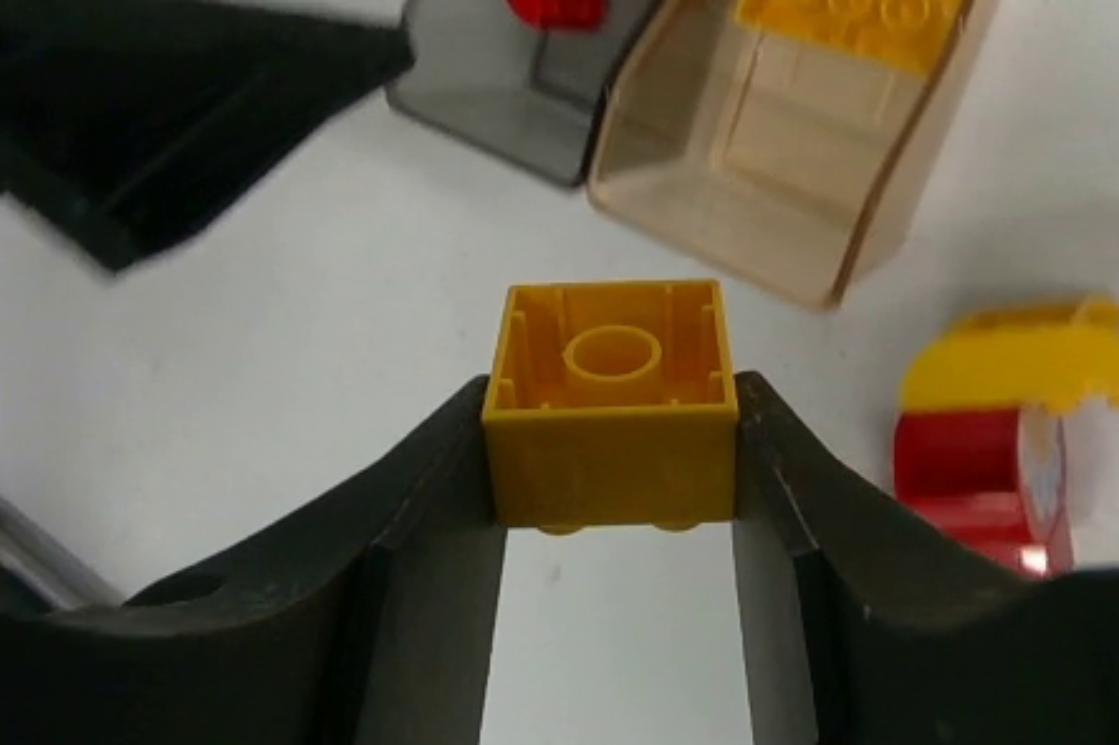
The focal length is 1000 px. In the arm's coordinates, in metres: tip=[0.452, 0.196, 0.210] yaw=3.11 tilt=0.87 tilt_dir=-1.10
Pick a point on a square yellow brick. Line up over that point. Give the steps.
Square yellow brick: at (610, 380)
Where the gripper would land: (621, 394)
Offset right in the image ≈ 0.005 m
Offset up in the image ≈ 0.005 m
Image right, in the arm's axes = (cos(yaw), sin(yaw)) = (cos(3.11), sin(3.11)) = (-1.000, 0.032)
Image up, in the arm's axes = (-sin(yaw), cos(yaw)) = (-0.032, -1.000)
Move = offset right × image right + offset up × image up = 0.005 × (-1.000, 0.032) + 0.005 × (-0.032, -1.000) = (-0.005, -0.005) m
Target = tip + move = (0.452, 0.196) + (-0.005, -0.005) = (0.447, 0.191) m
Length of the move = √((-0.005)² + (-0.005)²) = 0.007 m
Already lined up (within 0.02 m)? 0.007 < 0.02, so yes
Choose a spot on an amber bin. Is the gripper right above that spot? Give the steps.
Amber bin: at (791, 170)
Where the gripper would land: (621, 394)
Offset right in the image ≈ -0.046 m, ignoring height (the point only appears right of the landing spot because of the viewpoint)
Offset up in the image ≈ 0.026 m
Image right, in the arm's axes = (cos(yaw), sin(yaw)) = (cos(3.11), sin(3.11)) = (-1.000, 0.032)
Image up, in the arm's axes = (-sin(yaw), cos(yaw)) = (-0.032, -1.000)
Move = offset right × image right + offset up × image up = -0.046 × (-1.000, 0.032) + 0.026 × (-0.032, -1.000) = (0.045, -0.027) m
Target = tip + move = (0.452, 0.196) + (0.045, -0.027) = (0.497, 0.169) m
Length of the move = √(0.045² + (-0.027)²) = 0.052 m
Lined up (within 0.02 m)? 0.052 ≥ 0.02, so no
